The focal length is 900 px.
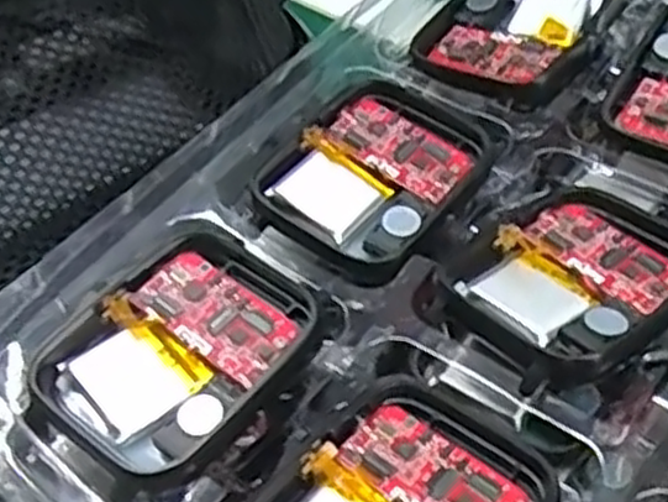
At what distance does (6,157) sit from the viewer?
0.27 m

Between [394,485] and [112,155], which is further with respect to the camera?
[112,155]

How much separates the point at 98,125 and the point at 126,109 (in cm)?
1.1

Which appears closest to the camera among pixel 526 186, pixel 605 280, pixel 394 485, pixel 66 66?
pixel 394 485

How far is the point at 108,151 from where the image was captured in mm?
279

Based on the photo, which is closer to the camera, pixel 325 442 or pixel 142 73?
pixel 325 442

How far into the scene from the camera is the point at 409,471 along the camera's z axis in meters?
0.14

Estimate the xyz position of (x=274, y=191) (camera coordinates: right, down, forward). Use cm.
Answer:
(-1.2, -1.2, 18.0)

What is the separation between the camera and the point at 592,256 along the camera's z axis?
16.4 centimetres

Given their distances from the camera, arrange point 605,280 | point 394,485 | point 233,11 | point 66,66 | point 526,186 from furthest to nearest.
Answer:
point 233,11 > point 66,66 > point 526,186 > point 605,280 > point 394,485

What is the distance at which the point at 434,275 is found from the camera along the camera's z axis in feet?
0.54

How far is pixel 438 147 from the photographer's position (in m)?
0.19

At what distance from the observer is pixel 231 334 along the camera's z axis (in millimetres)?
155

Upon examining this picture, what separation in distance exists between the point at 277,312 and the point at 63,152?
142 mm

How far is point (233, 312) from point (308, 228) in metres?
0.03

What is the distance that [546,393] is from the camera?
0.14 meters

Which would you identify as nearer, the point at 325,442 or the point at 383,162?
the point at 325,442

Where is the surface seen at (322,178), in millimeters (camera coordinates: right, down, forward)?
(-2, -15, 184)

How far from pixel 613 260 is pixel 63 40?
181 mm

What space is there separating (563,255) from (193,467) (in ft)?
0.25

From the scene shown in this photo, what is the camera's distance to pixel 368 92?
0.20 metres

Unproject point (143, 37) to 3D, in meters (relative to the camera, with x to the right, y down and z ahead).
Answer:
(-0.059, -0.066, 0.282)

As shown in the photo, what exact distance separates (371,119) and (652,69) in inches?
2.41
